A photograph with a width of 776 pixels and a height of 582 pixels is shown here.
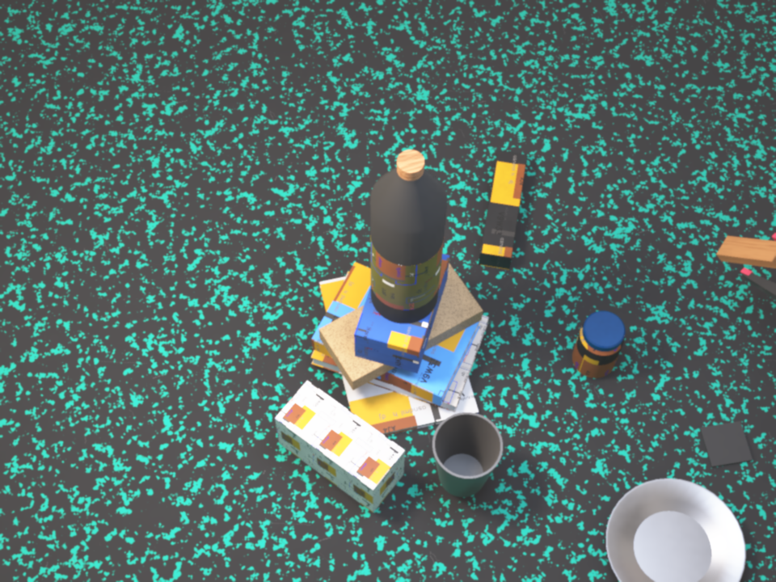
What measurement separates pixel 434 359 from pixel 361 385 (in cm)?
10.6

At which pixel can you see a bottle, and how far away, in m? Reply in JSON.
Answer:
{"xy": [406, 240], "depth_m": 1.459}

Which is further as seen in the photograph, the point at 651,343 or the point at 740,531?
the point at 651,343

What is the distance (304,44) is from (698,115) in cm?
63.5

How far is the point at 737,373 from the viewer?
180.2 cm

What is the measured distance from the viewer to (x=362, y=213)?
6.289ft

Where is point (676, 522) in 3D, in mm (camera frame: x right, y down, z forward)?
(382, 306, 1697)

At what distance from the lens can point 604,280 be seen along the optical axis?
6.132 ft

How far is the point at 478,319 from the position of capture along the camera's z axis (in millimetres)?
1755

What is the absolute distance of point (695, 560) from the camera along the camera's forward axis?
1673 millimetres

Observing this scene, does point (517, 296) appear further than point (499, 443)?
Yes

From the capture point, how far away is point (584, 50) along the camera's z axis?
2063 millimetres

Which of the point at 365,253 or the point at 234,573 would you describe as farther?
the point at 365,253

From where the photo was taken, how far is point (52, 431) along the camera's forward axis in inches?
68.94

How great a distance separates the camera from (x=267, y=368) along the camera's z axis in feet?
5.900

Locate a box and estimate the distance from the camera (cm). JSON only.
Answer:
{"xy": [340, 445], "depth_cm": 164.7}

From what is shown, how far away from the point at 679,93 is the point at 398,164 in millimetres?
796

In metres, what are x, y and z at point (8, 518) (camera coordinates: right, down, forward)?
(-0.501, 0.300, 1.694)

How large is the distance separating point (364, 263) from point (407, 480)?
0.337 metres
